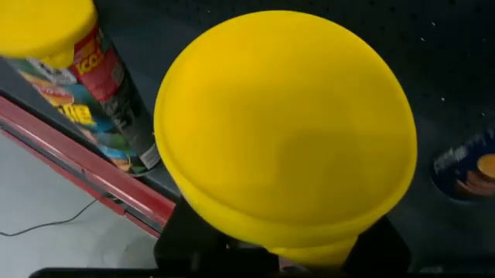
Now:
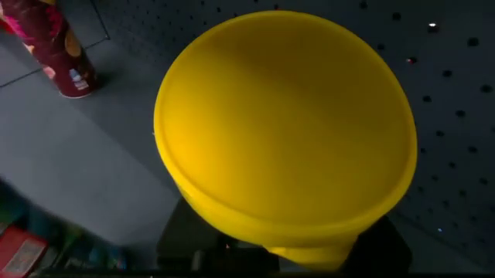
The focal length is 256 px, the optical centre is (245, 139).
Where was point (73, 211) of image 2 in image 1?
hidden
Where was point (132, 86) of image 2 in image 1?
[122, 20]
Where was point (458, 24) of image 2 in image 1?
out of view
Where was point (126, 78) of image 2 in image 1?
[114, 14]
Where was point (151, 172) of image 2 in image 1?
[159, 81]
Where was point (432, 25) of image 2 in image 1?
out of view
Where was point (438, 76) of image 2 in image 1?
out of view
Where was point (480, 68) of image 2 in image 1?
out of view
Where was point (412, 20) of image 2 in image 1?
out of view
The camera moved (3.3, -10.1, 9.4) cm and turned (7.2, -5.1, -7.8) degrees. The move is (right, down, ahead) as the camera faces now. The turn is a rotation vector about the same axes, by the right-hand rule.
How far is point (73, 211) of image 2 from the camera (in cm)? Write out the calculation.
In image 1: hidden, so can't triangulate
Estimated depth ≈ 30.3 cm
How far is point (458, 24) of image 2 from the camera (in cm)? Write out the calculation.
In image 1: out of view, so can't triangulate
Estimated depth ≈ 14.9 cm
